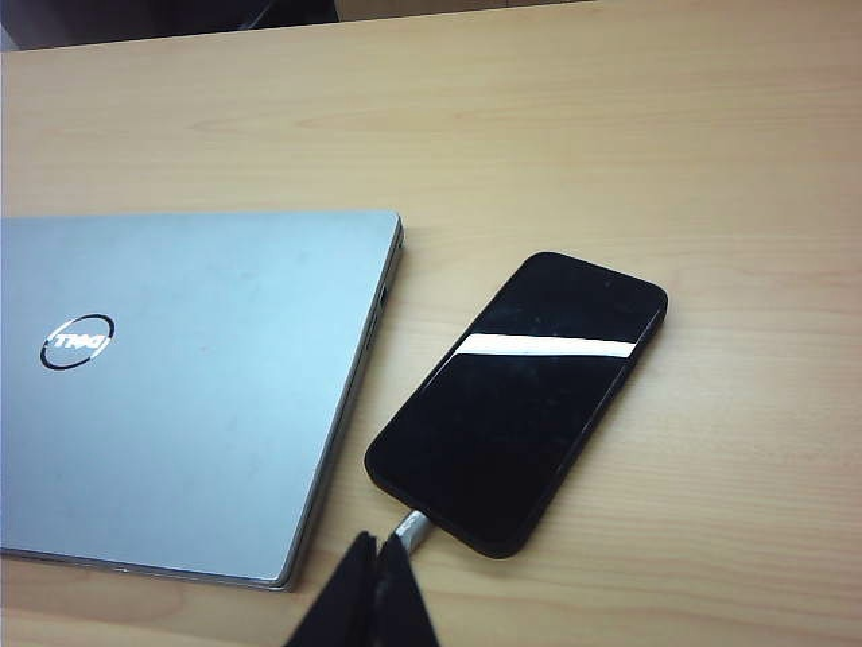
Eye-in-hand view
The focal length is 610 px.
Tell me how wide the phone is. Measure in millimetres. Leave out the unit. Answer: 80
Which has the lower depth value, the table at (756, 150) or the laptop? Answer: laptop
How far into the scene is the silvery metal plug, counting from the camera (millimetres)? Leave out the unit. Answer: 250
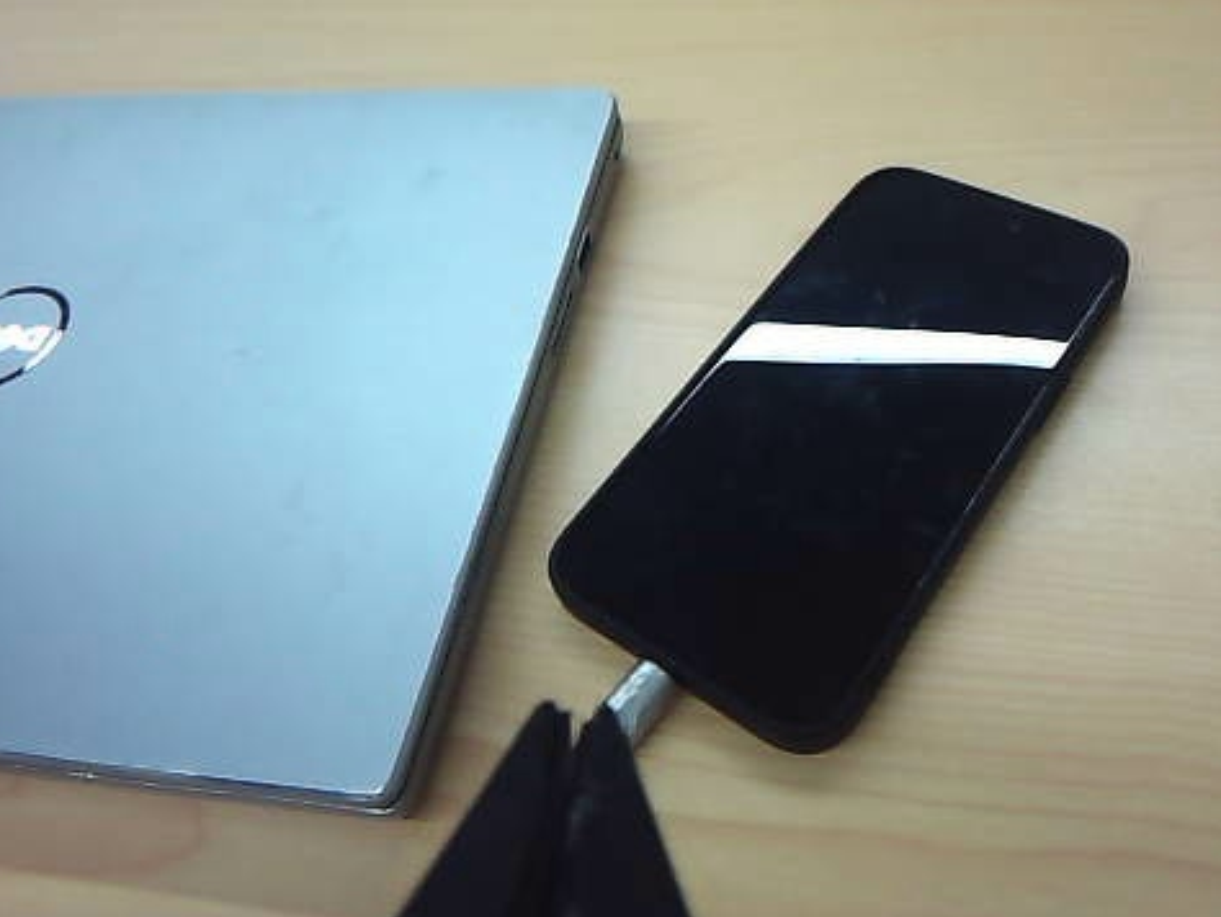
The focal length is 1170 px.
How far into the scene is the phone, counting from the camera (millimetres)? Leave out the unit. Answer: 281
